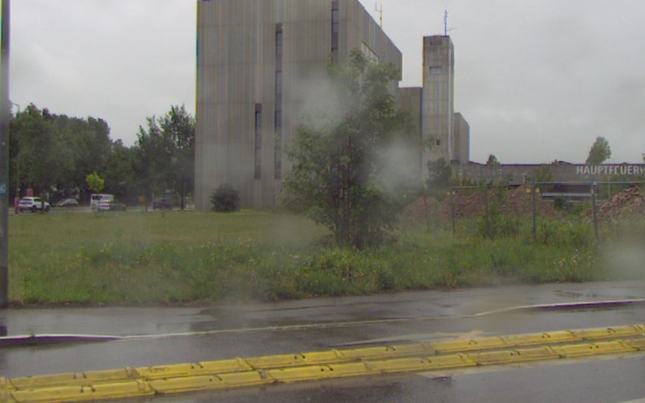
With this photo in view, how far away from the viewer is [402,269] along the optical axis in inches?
552

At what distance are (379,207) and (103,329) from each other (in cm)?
1301

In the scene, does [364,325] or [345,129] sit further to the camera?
[345,129]

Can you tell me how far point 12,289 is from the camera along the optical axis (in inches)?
420

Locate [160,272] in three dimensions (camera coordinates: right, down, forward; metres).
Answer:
(-2.77, 1.15, 13.47)

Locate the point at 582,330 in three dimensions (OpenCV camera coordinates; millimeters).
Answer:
(2962, 1417, 9251)

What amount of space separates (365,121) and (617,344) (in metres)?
12.7

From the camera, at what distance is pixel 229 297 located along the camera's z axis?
1197 cm

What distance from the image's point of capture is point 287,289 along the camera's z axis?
497 inches

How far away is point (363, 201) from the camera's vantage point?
20.7 metres

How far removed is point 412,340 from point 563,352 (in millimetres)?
1525

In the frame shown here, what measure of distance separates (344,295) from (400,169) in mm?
9895

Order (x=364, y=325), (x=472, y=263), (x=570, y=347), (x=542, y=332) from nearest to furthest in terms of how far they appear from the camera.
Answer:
(x=570, y=347), (x=542, y=332), (x=364, y=325), (x=472, y=263)

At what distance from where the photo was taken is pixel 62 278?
12.2m

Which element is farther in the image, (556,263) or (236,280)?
(556,263)

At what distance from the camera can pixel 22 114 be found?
71.6m

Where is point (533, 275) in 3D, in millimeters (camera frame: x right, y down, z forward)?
(3875, 1309, 14949)

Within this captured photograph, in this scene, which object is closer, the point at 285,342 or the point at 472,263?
the point at 285,342

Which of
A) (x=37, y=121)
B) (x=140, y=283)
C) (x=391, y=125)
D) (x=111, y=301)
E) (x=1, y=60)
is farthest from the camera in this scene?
(x=37, y=121)

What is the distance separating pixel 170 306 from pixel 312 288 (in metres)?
2.49

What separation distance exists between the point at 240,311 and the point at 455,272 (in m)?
4.25

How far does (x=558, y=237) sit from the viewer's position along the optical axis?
2278 cm

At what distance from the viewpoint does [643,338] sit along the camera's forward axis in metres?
8.72
